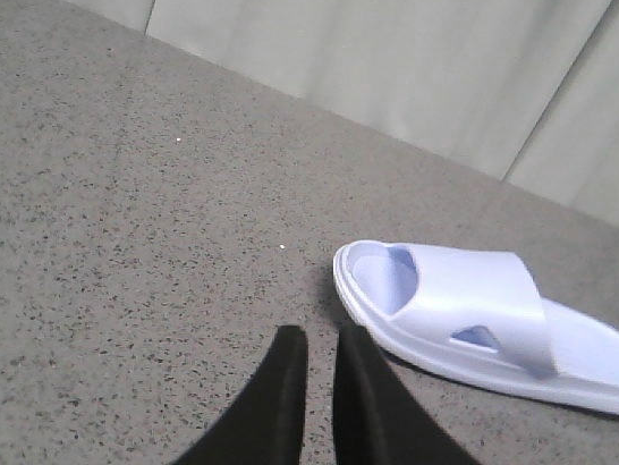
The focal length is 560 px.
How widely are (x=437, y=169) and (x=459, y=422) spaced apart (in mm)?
346

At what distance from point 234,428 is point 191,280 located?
0.256m

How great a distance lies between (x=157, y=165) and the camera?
0.407 metres

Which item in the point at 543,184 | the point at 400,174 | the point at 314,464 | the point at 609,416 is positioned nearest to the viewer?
the point at 314,464

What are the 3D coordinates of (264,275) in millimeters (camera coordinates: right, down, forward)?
(-28, 27, 356)

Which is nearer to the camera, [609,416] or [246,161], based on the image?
[609,416]

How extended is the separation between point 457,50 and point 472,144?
0.115m

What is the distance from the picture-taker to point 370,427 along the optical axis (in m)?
0.078

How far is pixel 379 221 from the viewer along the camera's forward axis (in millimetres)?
469

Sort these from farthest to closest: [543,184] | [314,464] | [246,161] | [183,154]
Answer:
[543,184]
[246,161]
[183,154]
[314,464]

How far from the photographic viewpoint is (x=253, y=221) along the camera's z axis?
39.8 centimetres

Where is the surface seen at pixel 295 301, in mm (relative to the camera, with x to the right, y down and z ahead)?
(-9, 42, 347)

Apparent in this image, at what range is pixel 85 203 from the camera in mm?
344

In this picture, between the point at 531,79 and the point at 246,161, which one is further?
the point at 531,79

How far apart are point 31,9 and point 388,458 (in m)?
0.588

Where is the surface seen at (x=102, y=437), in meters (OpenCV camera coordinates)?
(-0.084, 0.083, 0.236)

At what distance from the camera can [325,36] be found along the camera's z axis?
0.590 metres

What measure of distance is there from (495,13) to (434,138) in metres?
0.149

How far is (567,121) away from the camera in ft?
2.039

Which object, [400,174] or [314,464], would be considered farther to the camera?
[400,174]

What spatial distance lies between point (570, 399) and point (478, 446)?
0.282 feet

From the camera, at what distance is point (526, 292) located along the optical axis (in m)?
0.345

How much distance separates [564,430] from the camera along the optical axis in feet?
1.137
